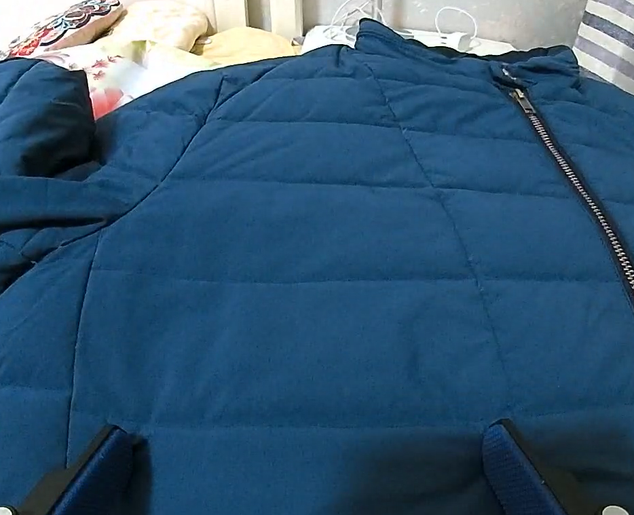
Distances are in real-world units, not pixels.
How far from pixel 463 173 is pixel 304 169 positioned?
71mm

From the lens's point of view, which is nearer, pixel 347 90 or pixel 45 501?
pixel 45 501

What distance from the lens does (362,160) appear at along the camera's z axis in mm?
182

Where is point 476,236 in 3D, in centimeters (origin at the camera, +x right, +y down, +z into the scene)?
(6.0, -0.9, 15.0)

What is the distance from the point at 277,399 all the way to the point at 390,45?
0.273 m

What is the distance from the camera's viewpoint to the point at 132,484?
0.298 feet

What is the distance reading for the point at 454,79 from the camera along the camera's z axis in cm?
24.9

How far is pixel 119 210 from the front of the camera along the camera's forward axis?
0.160 m

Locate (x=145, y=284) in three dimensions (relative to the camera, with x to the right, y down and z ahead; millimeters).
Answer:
(-58, 8, 133)

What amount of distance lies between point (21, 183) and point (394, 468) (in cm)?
17.3

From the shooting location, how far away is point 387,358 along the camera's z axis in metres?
0.114

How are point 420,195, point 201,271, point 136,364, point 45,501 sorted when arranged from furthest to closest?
1. point 420,195
2. point 201,271
3. point 136,364
4. point 45,501

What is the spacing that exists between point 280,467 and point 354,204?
101 millimetres

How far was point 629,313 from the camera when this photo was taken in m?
0.125

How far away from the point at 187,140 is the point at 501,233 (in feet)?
0.496

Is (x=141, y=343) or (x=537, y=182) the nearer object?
(x=141, y=343)

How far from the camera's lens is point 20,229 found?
13.8 cm

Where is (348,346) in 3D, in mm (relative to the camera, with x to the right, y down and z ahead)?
(9, 25, 117)

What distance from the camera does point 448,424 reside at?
10.2 cm

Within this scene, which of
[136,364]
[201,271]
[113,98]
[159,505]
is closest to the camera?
[159,505]

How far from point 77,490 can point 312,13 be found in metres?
1.061

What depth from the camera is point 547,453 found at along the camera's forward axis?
3.71 inches
